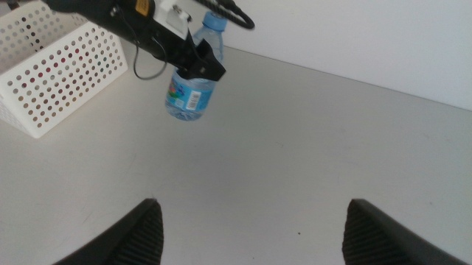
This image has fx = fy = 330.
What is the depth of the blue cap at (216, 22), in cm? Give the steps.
Physical size ≈ 2.9 cm
Opposite edges: (204, 17), (225, 26)
Apparent size = √((225 − 204)² + (26 − 17)²) = 23 px
Distance = focal length × physical size / apparent size = 330 × 2.9 / 23 = 41.6 cm
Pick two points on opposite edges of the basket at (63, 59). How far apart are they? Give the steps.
Physical size ≈ 22.7 cm
Opposite edges: (9, 13), (80, 105)
Apparent size = √((80 − 9)² + (105 − 13)²) = 116 px
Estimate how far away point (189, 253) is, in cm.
44.2
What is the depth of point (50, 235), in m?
0.473
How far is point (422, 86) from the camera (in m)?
0.595
